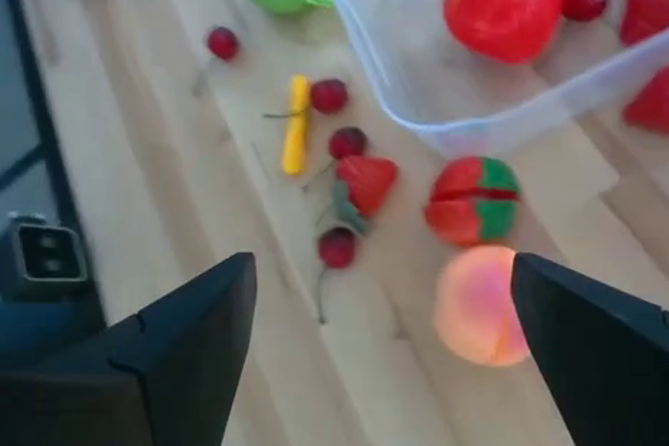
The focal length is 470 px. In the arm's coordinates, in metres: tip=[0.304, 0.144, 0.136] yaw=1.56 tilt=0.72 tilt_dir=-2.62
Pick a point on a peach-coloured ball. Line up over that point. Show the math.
Peach-coloured ball: pixel (483, 304)
Spot straight below the gripper: (473, 290)
Error right in the picture ≈ 0.004 m
Error up in the picture ≈ -0.006 m
Picture right, in the arm's axes = (cos(yaw), sin(yaw)) = (cos(1.56), sin(1.56)) = (0.011, 1.000)
Picture up, in the arm's axes = (-sin(yaw), cos(yaw)) = (-1.000, 0.011)
Move = error right * picture right + error up * picture up = 0.004 * (0.011, 1.000) + (-0.006) * (-1.000, 0.011) = (0.006, 0.004) m
New position = tip + move = (0.304, 0.144) + (0.006, 0.004) = (0.310, 0.148) m
Distance to move = sqrt(0.006^2 + 0.004^2) = 0.007 m
Lined up before moving (within 0.02 m)? 0.007 < 0.02, so yes
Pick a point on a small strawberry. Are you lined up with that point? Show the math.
Small strawberry: pixel (366, 181)
Spot straight below the gripper: (473, 290)
Error right in the picture ≈ -0.056 m
Error up in the picture ≈ 0.058 m
Picture right, in the arm's axes = (cos(yaw), sin(yaw)) = (cos(1.56), sin(1.56)) = (0.011, 1.000)
Picture up, in the arm's axes = (-sin(yaw), cos(yaw)) = (-1.000, 0.011)
Move = error right * picture right + error up * picture up = -0.056 * (0.011, 1.000) + 0.058 * (-1.000, 0.011) = (-0.059, -0.055) m
New position = tip + move = (0.304, 0.144) + (-0.059, -0.055) = (0.245, 0.089) m
Distance to move = sqrt((-0.059)^2 + (-0.055)^2) = 0.081 m
Lined up (within 0.02 m)? 0.081 >= 0.02, so no
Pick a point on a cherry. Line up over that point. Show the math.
Cherry: pixel (337, 248)
Spot straight below the gripper: (473, 290)
Error right in the picture ≈ -0.075 m
Error up in the picture ≈ 0.024 m
Picture right, in the arm's axes = (cos(yaw), sin(yaw)) = (cos(1.56), sin(1.56)) = (0.011, 1.000)
Picture up, in the arm's axes = (-sin(yaw), cos(yaw)) = (-1.000, 0.011)
Move = error right * picture right + error up * picture up = -0.075 * (0.011, 1.000) + 0.024 * (-1.000, 0.011) = (-0.025, -0.075) m
New position = tip + move = (0.304, 0.144) + (-0.025, -0.075) = (0.279, 0.069) m
Distance to move = sqrt((-0.025)^2 + (-0.075)^2) = 0.079 m
Lined up before moving (within 0.02 m)? 0.079 >= 0.02, so no
